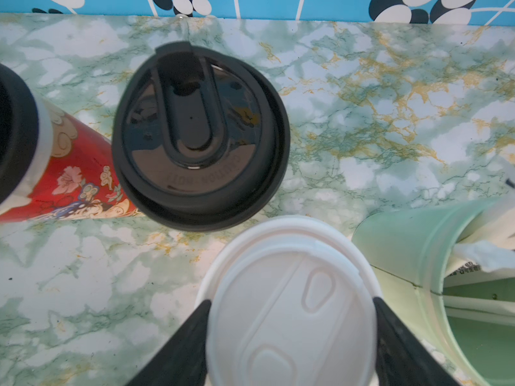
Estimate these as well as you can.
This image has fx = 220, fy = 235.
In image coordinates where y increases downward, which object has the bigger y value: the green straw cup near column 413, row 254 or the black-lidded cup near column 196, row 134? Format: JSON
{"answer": "the green straw cup"}
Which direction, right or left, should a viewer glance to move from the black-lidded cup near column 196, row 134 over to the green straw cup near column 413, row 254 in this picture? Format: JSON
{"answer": "right"}
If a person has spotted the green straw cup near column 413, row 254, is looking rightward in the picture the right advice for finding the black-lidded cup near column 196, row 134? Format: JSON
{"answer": "no"}
